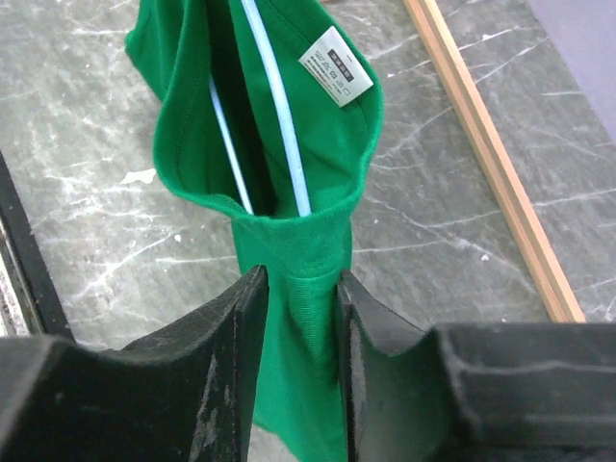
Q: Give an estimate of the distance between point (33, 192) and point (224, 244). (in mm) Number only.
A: 214
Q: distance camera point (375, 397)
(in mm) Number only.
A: 66
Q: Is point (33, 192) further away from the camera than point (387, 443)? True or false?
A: True
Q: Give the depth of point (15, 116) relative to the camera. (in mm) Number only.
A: 420
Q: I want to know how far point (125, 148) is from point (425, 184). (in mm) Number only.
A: 356
